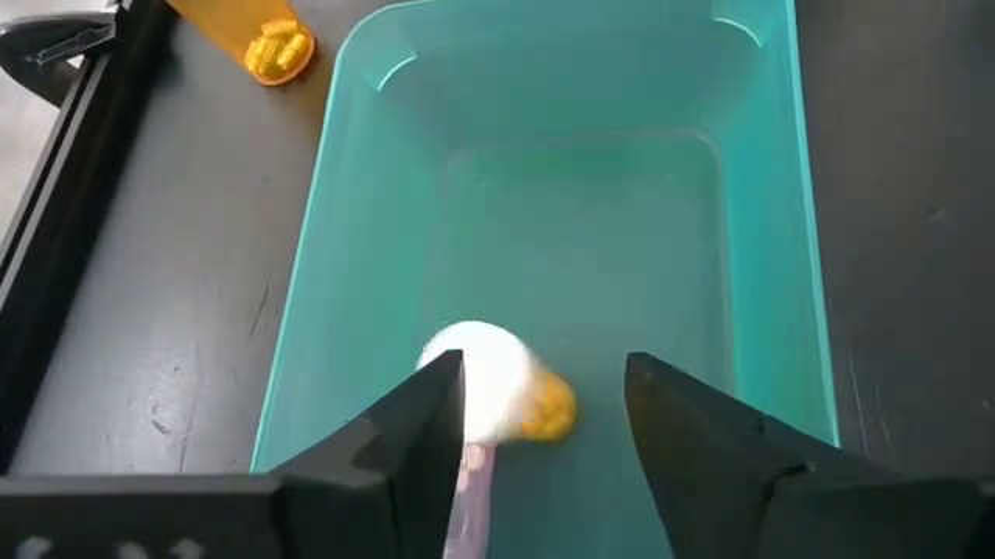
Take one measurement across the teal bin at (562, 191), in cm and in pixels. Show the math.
True size ≈ 12.3 cm
Edge pixels: (293, 279), (820, 279)
Size in pixels = 820 - 293 = 527 px
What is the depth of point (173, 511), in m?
0.035
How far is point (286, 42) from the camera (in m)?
0.242
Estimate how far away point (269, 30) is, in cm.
23.3
